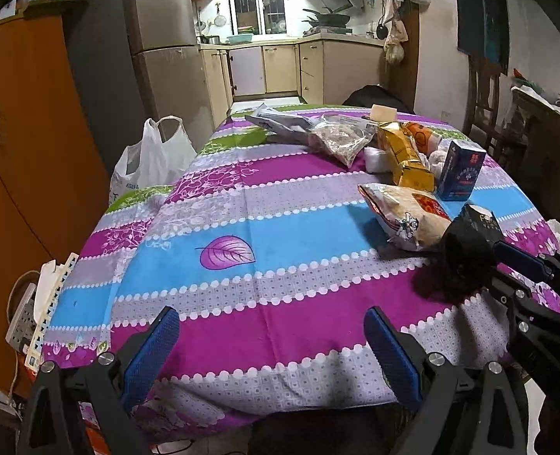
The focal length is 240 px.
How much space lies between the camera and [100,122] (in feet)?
2.040

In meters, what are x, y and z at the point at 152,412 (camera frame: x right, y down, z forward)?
(-0.100, 0.144, 0.125)

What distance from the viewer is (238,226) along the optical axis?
22.1 cm

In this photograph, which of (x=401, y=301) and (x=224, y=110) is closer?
(x=401, y=301)

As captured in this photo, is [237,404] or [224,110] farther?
[224,110]

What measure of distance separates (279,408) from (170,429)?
0.113m

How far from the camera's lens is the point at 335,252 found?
0.192m

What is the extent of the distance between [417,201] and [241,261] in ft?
0.524

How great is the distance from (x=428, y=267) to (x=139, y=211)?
1.343 ft

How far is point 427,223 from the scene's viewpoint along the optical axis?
6.40 inches

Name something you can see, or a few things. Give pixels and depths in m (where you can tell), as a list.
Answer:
- orange wooden cabinet [28,132]
- white plastic carrier bag [152,159]: 0.550 m
- white power strip [22,318]

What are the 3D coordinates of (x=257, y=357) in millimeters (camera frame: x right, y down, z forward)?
(-14, 81, 132)

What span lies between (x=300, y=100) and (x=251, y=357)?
9.932ft

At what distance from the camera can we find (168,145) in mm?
695

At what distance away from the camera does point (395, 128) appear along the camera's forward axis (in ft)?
0.821

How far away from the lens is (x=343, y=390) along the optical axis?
0.114 metres

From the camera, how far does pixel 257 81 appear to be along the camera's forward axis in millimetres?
2668

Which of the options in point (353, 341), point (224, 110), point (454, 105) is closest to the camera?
point (353, 341)
